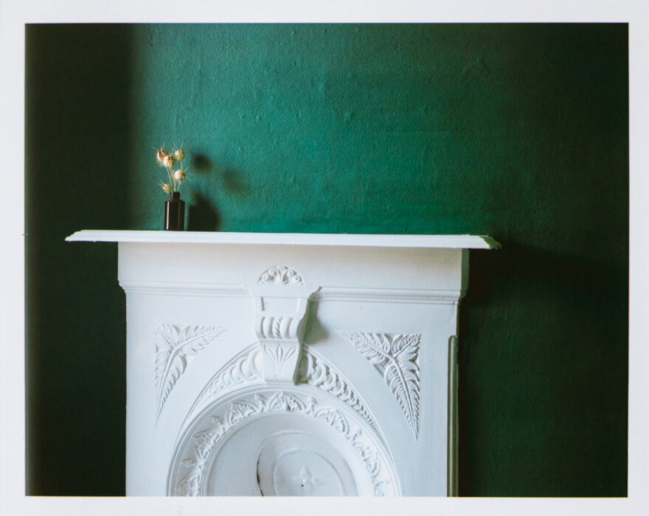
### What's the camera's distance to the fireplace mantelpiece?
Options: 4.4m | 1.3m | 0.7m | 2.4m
1.3m

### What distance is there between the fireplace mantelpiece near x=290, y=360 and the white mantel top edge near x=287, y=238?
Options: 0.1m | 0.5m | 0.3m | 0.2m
0.3m

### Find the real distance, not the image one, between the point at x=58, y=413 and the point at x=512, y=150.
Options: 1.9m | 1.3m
1.3m

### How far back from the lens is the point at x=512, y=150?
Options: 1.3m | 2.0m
1.3m

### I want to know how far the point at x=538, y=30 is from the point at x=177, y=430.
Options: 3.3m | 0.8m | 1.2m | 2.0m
1.2m

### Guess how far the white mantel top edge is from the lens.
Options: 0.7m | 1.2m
1.2m

